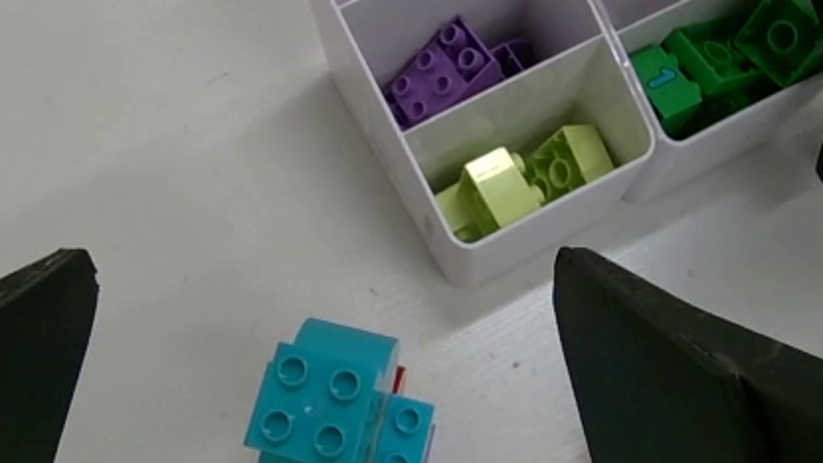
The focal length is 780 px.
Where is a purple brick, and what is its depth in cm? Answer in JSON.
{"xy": [454, 66], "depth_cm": 34.0}
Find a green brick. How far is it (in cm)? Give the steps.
Pixel: (780, 40)
Endpoints: (763, 1), (801, 79)
Size in pixels = sqrt((801 - 763)**2 + (79 - 1)**2) = 87 px
True size ~ 3.6 cm
Depth = focal length * true size / size in pixels = 780 * 3.6 / 87 = 32.3 cm
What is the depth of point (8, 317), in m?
0.116
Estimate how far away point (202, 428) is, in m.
0.355
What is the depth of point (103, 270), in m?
0.389
